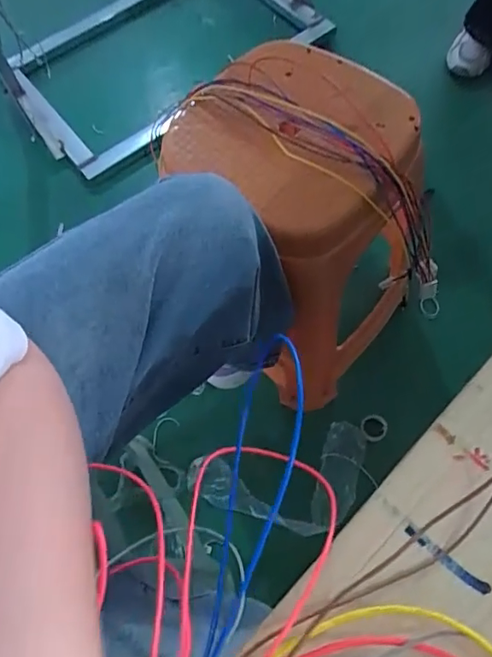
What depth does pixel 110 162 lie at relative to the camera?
3.875 ft

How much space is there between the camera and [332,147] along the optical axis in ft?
2.076

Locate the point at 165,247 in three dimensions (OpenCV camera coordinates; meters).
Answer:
(-0.061, -0.061, 0.393)

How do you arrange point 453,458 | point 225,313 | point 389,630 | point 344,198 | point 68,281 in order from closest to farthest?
point 389,630
point 453,458
point 68,281
point 225,313
point 344,198

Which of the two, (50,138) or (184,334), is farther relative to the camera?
(50,138)

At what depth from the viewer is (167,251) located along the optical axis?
1.295 ft

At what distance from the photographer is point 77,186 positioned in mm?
1258

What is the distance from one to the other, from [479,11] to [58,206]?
3.868 feet

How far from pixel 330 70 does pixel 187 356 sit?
1.555 feet

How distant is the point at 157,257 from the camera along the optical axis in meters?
0.391

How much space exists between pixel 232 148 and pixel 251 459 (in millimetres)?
519

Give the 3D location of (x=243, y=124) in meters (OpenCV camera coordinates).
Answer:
(-0.003, -0.251, 0.643)

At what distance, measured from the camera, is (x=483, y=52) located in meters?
1.348

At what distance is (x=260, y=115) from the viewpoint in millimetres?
650

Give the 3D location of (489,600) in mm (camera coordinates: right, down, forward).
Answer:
(97, 108, 208)

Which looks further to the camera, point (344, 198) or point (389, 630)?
point (344, 198)

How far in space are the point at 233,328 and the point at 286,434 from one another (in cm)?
50.2

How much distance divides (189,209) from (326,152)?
0.301 metres

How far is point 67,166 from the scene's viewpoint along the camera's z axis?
1.217 m

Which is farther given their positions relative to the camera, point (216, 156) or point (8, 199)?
point (8, 199)

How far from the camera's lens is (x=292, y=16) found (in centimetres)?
152.8

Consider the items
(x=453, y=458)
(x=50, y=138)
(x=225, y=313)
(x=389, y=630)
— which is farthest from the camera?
(x=50, y=138)

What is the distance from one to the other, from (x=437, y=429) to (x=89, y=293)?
0.267 meters
